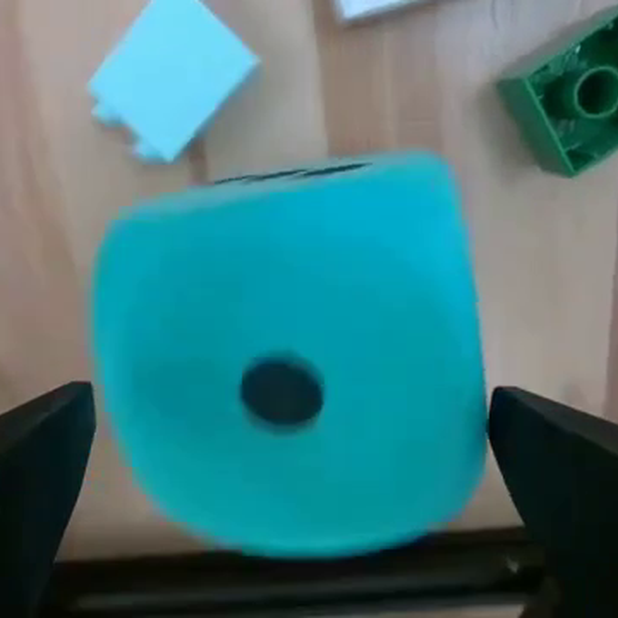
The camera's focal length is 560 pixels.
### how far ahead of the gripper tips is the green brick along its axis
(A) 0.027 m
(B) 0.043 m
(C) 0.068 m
C

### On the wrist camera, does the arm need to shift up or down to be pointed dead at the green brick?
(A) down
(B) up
B

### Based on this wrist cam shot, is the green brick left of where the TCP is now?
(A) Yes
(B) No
B

